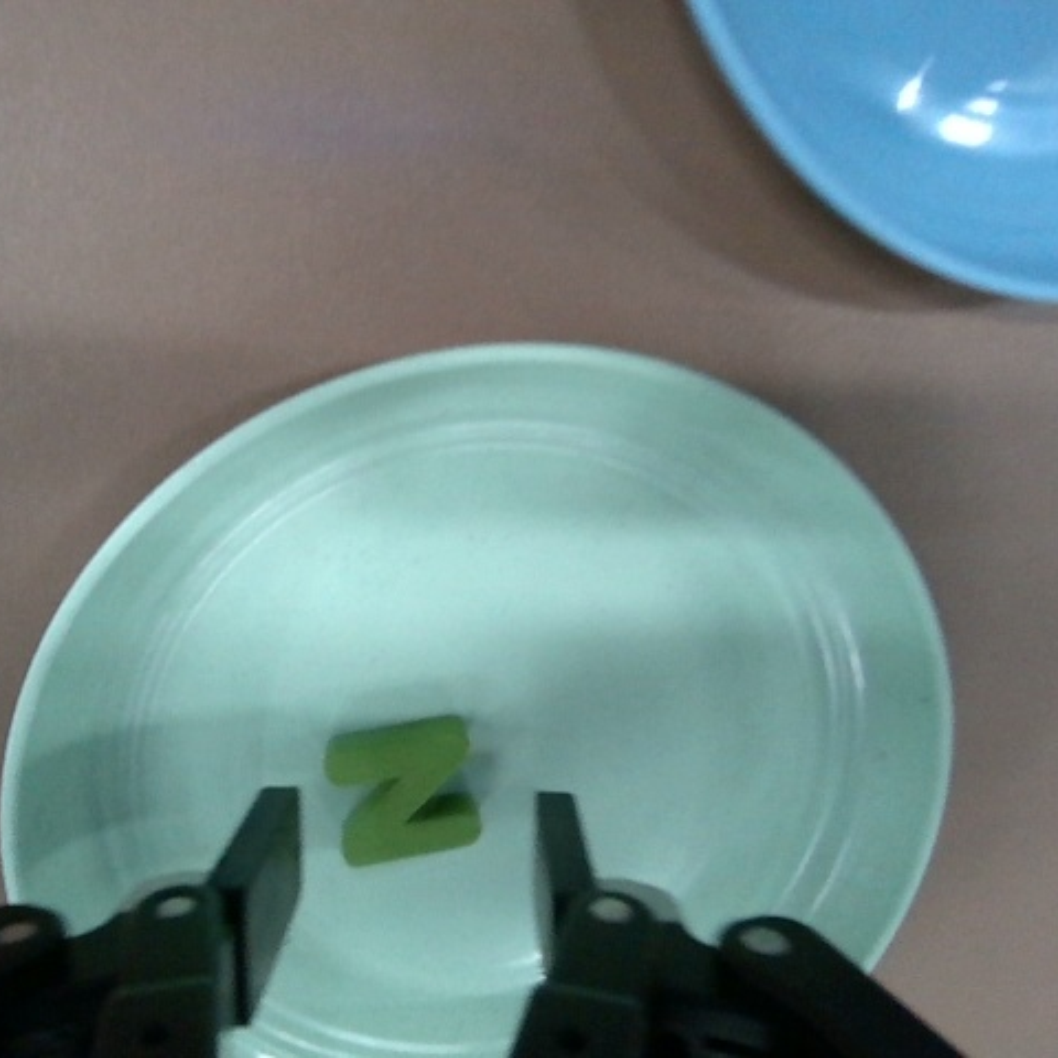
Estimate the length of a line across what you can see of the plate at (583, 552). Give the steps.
True size ≈ 18.7 cm
Opposite edges: (20, 699), (948, 699)
Size in pixels = 948 - 20 = 928 px
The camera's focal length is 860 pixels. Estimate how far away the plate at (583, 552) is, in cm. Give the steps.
Depth = focal length · true size / size in pixels = 860 · 18.7 / 928 = 17.3 cm
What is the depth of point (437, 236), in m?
0.165
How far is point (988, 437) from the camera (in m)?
0.196
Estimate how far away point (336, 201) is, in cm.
16.1
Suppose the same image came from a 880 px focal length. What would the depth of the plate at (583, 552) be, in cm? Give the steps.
Depth = focal length · true size / size in pixels = 880 · 18.7 / 928 = 17.7 cm
